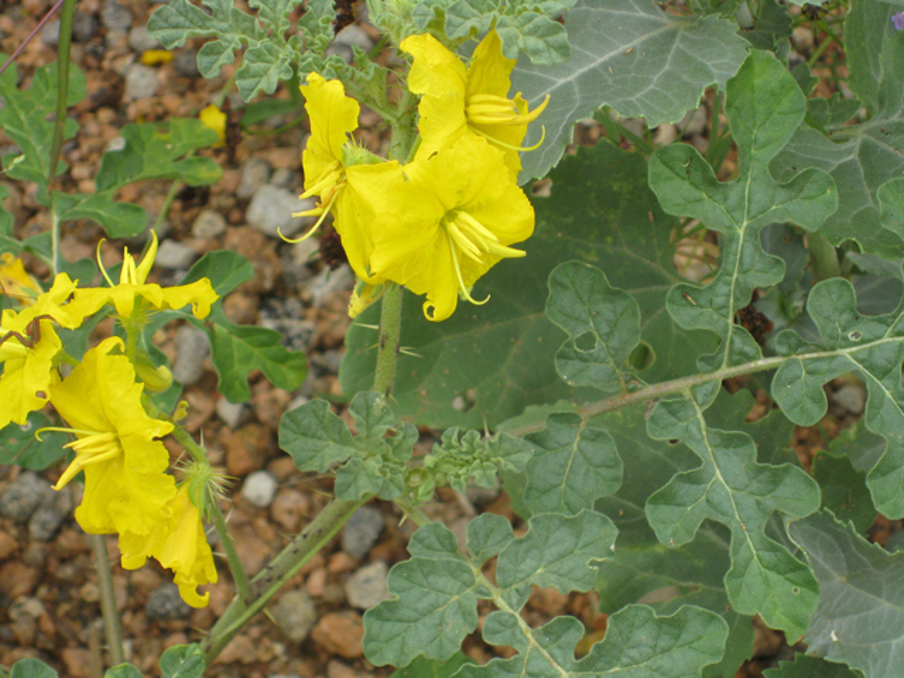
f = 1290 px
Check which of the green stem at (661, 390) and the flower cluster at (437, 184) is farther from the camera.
The green stem
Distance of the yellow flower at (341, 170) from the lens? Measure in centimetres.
18.5 centimeters
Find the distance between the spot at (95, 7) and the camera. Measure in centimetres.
32.8 centimeters
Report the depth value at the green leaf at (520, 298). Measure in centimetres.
25.1 centimeters
